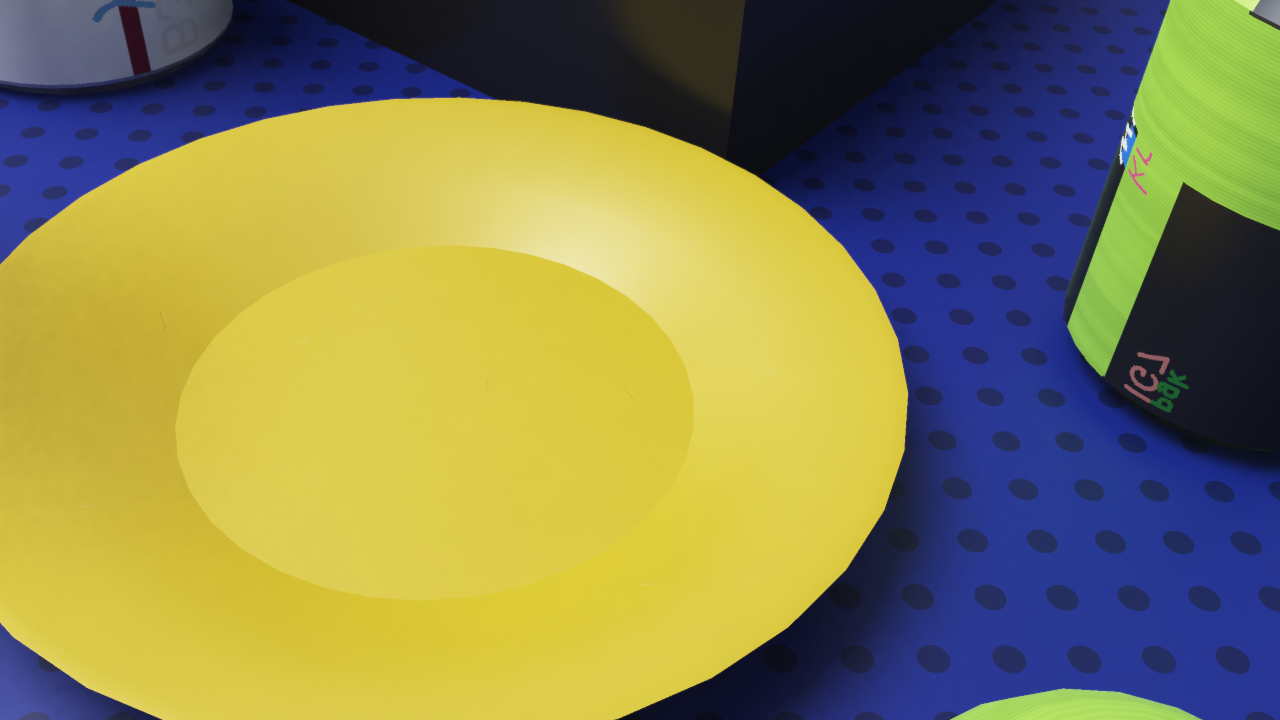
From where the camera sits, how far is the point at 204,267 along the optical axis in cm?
25.1

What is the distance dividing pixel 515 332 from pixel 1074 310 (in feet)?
0.368

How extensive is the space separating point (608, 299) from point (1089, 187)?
0.427 feet

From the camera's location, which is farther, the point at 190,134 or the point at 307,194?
the point at 190,134

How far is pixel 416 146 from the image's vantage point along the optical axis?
0.279 m

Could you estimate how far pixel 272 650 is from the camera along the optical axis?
181 mm

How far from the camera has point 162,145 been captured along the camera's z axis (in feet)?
0.982

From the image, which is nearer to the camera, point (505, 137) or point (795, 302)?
point (795, 302)

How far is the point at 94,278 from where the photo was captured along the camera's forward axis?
239mm

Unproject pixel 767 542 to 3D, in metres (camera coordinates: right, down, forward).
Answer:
(0.020, 0.029, 0.200)

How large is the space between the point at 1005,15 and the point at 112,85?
9.86 inches

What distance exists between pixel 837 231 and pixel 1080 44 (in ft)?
0.424

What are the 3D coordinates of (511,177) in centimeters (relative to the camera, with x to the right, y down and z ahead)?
(-2.8, -4.0, 27.7)

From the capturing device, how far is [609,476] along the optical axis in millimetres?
222

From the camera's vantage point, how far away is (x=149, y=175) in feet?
0.847

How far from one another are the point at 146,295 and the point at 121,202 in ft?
0.076

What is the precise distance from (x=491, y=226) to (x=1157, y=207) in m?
0.132

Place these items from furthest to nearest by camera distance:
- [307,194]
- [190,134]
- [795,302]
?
[190,134] > [307,194] > [795,302]

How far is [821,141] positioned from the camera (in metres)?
0.318

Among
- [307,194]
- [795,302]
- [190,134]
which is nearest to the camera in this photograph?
[795,302]

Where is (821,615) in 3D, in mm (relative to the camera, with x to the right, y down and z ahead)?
(30, 42, 207)

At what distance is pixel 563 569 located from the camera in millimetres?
206
